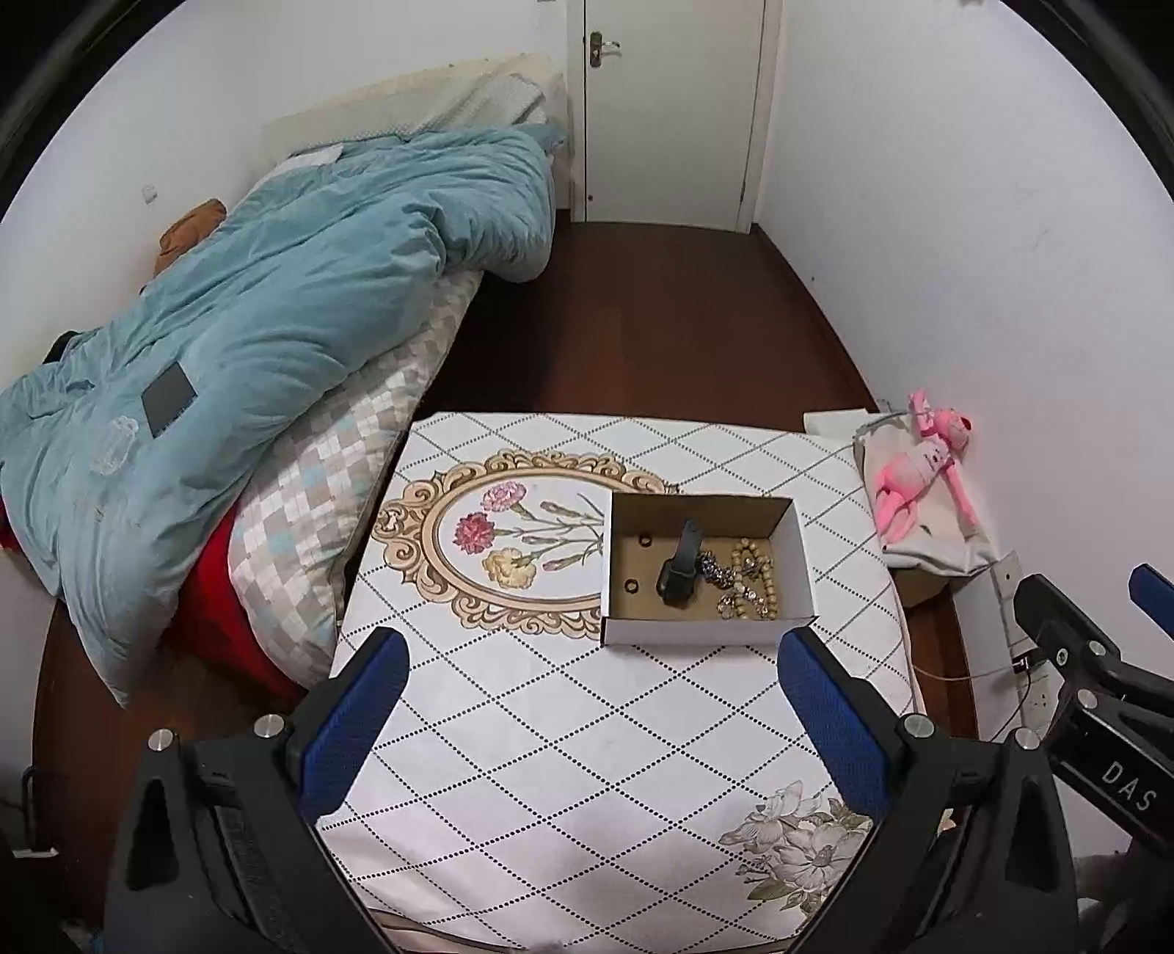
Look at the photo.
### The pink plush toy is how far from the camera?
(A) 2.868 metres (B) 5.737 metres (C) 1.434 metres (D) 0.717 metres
(D)

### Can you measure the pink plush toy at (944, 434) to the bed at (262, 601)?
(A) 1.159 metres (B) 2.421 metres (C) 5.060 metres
(A)

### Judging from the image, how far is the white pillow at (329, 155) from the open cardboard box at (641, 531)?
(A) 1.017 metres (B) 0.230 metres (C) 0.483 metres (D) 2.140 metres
(D)

